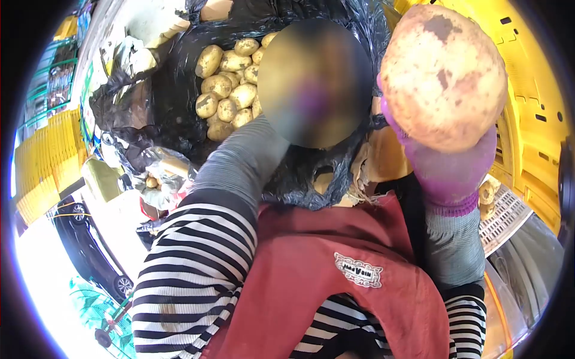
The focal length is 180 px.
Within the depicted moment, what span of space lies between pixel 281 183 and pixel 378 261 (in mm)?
222

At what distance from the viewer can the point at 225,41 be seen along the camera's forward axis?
38.9cm

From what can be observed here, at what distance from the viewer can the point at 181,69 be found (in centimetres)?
36.1

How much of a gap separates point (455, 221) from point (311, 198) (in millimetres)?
228

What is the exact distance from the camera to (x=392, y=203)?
1.052 feet

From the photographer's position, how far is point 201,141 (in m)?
0.447

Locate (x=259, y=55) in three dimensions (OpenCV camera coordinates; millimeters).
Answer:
(-105, -391, 459)

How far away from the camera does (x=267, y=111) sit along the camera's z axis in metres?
0.493

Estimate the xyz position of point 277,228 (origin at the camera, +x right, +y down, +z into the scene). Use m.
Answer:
(-0.032, 0.090, 0.356)

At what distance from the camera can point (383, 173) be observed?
0.259 metres

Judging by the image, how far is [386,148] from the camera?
24.1 cm

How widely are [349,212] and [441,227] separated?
0.604ft

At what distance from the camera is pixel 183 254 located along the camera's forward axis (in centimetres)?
12.4

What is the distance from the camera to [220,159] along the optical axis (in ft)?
0.738

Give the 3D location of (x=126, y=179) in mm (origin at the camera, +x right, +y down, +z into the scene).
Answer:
(-920, -17, 697)
